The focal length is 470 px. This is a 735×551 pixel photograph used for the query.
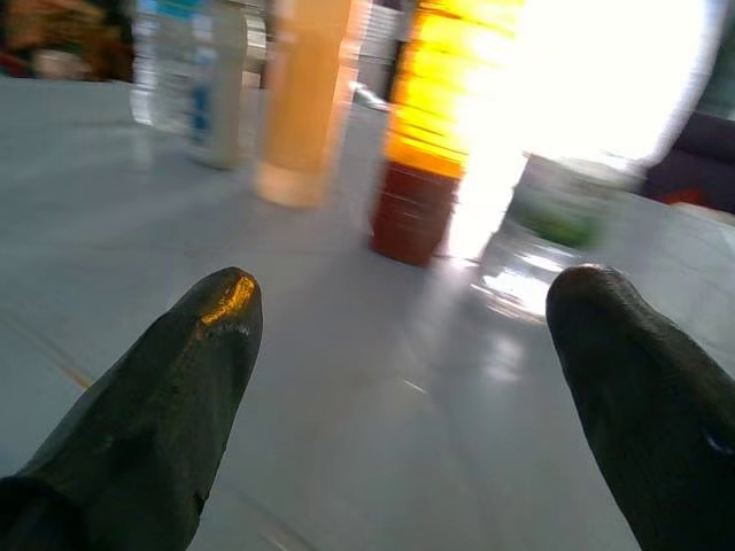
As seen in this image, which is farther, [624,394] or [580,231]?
[580,231]

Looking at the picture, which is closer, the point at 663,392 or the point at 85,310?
the point at 663,392

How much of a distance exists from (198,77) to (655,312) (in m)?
0.36

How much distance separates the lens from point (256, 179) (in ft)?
1.09

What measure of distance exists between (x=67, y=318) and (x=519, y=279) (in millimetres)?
219

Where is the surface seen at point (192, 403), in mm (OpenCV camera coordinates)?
(-25, 19, 67)

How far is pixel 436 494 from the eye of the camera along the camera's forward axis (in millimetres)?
136

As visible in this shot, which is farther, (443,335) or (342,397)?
(443,335)

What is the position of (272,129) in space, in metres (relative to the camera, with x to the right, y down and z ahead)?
(-0.064, -0.097, 0.319)

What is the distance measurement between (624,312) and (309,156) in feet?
0.87

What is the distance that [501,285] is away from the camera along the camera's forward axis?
271mm

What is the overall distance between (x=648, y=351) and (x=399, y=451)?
9.4cm

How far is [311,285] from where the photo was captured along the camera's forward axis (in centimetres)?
23.2

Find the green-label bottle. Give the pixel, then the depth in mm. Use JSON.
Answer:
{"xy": [556, 217], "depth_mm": 243}

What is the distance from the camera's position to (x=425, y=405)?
0.558ft

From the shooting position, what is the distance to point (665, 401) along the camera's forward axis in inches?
2.57

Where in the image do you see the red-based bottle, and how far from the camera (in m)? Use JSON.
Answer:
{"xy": [443, 139], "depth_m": 0.262}

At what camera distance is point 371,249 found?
28.4 centimetres

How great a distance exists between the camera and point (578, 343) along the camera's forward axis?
0.09m
